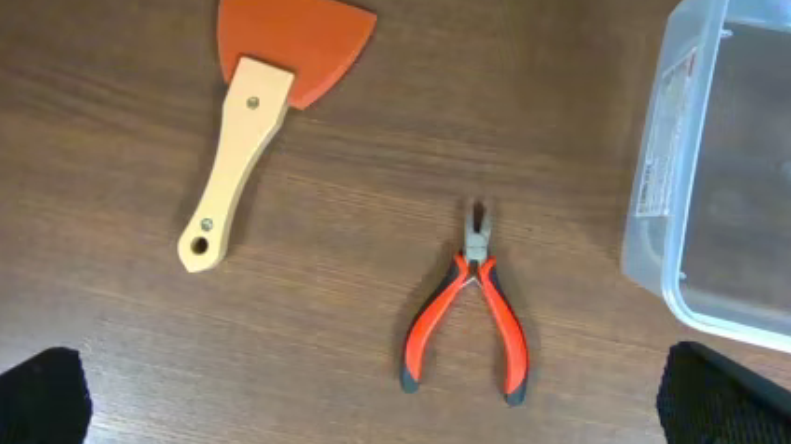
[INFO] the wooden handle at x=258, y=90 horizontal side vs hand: Left
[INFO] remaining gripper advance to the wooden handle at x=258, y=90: 269 millimetres
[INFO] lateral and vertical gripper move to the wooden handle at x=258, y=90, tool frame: 71 millimetres to the left, 47 millimetres down
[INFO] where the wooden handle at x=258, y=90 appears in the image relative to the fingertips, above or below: Above
